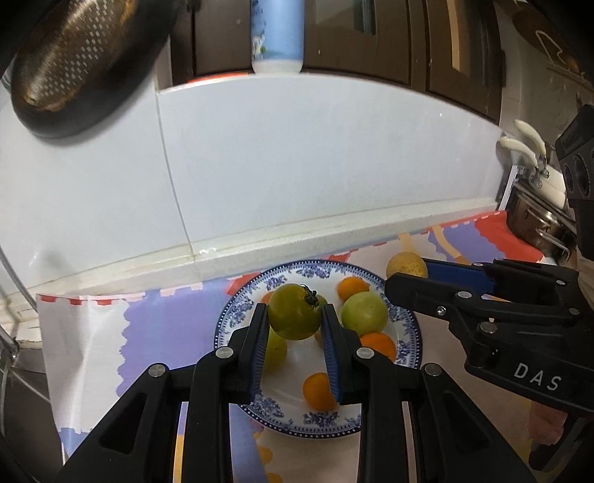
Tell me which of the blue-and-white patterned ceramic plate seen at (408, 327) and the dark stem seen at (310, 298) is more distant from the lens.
the blue-and-white patterned ceramic plate
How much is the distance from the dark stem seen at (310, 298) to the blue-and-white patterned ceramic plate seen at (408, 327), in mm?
around 174 millimetres
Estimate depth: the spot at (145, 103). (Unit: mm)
around 152 millimetres
